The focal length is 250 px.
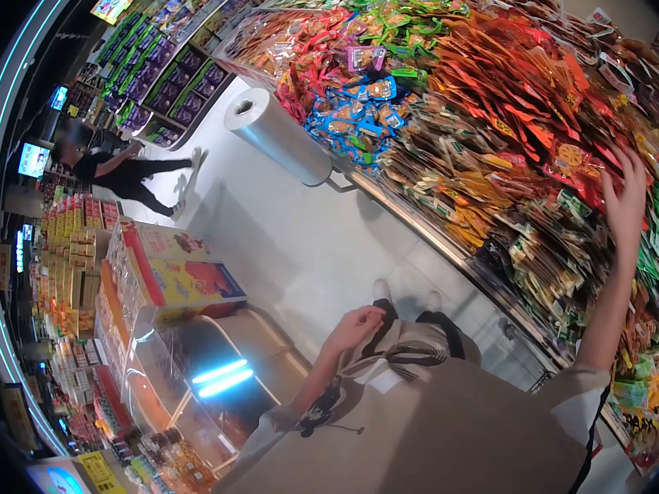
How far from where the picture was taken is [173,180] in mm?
2644

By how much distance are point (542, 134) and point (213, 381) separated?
1390 mm

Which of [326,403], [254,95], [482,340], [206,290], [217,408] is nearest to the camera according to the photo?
[326,403]

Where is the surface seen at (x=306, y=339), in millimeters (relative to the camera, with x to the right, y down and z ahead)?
(-168, 649, 1701)

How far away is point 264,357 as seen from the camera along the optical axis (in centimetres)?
147.1

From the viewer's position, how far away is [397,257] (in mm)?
1530

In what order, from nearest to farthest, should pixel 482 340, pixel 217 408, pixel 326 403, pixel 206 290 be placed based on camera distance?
pixel 326 403, pixel 217 408, pixel 482 340, pixel 206 290

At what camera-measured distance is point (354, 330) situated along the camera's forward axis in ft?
1.66

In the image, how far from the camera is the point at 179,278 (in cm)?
147.8

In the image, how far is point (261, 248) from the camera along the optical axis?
1.94 meters

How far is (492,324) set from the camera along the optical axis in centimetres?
125.3

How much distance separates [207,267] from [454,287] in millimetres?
1799

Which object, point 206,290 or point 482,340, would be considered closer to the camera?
point 482,340

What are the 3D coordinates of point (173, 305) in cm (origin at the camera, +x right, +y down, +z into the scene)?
(-92.9, 34.4, 127.1)

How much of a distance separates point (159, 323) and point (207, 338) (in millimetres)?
307

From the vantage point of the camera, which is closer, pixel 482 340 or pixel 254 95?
pixel 254 95

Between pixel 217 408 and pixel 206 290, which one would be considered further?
pixel 206 290

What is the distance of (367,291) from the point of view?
1.53 metres

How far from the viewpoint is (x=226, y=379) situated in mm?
1036

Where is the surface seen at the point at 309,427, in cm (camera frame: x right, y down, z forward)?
(-2.7, 21.5, 24.5)

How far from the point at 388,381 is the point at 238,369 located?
113.6 cm

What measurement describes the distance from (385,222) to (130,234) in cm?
177.2

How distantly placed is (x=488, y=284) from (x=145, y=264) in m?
1.78
